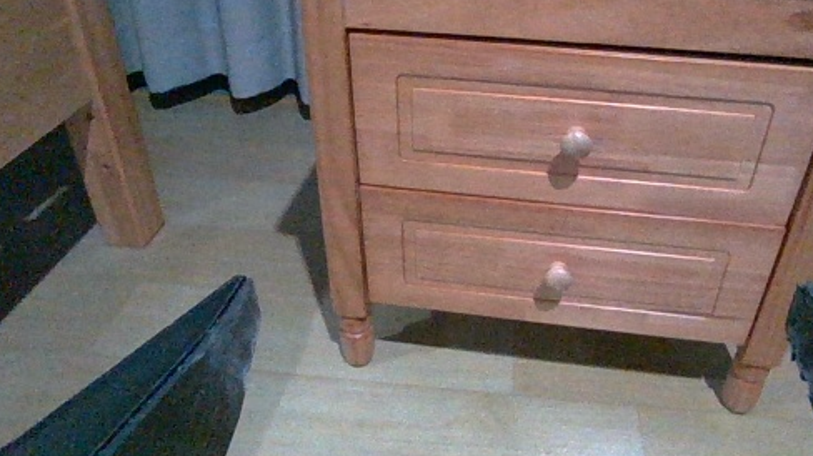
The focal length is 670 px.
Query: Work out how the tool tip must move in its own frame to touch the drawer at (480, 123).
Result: 0.3 inches to the right, 6.1 inches down and 14.8 inches forward
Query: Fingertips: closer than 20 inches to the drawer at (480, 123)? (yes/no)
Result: yes
